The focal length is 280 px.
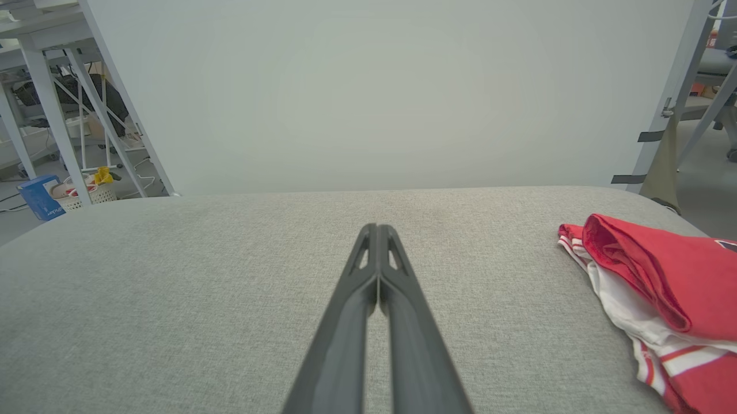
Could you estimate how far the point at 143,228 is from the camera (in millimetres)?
421

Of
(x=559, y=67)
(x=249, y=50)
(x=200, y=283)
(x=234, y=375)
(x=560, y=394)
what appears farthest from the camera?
(x=249, y=50)

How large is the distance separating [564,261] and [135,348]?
1.352ft

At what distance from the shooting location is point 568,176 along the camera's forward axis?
613 millimetres

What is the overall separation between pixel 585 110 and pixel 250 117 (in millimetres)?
722

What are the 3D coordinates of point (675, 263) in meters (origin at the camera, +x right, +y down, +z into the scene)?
(0.237, 0.044, 0.205)

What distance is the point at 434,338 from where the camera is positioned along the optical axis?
0.064 meters

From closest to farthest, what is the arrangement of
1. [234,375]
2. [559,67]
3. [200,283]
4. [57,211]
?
1. [234,375]
2. [200,283]
3. [559,67]
4. [57,211]

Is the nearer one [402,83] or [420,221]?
[420,221]

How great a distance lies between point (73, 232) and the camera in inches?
17.40

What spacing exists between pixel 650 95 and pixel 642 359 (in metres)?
0.564

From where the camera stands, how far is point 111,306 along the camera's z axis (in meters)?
0.283

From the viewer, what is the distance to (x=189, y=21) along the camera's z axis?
1.910 feet

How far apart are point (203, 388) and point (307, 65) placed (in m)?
0.577

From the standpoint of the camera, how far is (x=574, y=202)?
0.394 metres

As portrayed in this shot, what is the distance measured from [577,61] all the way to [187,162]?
946 millimetres

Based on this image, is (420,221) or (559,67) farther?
(559,67)

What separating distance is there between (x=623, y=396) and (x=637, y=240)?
0.122 metres

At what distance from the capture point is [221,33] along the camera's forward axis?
1.918 ft

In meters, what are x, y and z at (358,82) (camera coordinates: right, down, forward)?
(-0.019, -0.257, 0.589)

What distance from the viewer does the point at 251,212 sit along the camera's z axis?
43.5cm

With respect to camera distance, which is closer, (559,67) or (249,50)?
(559,67)

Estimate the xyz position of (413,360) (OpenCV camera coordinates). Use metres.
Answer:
(0.010, 0.034, 0.060)
